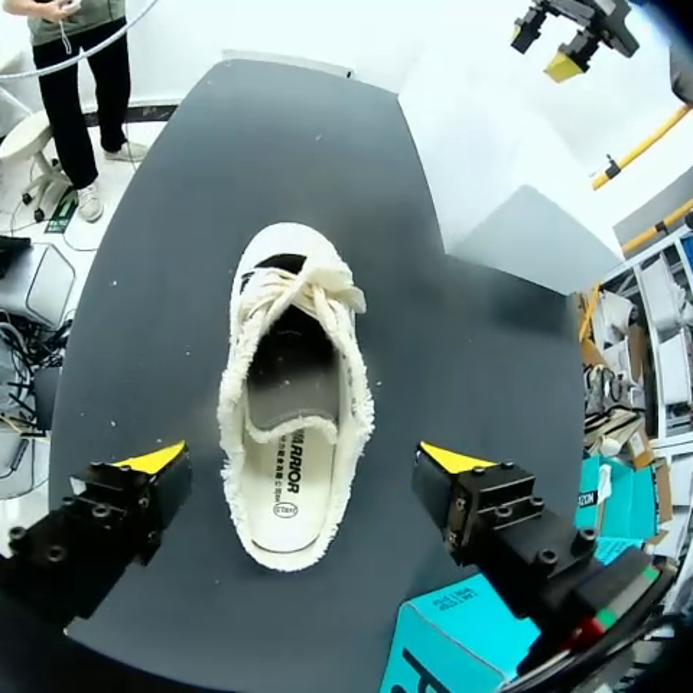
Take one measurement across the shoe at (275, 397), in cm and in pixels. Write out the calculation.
True size: about 7.2 cm
Endpoints: (220, 397), (370, 397)
Size in the image = 370 - 220 = 150 px
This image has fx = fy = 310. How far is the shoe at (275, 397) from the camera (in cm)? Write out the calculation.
Distance from the camera = focal length * true size / size in the image = 310 * 7.2 / 150 = 14.9 cm
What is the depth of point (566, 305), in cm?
36.9
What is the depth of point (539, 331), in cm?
33.3
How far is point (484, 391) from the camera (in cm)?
28.6
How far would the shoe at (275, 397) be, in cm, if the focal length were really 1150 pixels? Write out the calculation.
Distance from the camera = focal length * true size / size in the image = 1150 * 7.2 / 150 = 55.2 cm
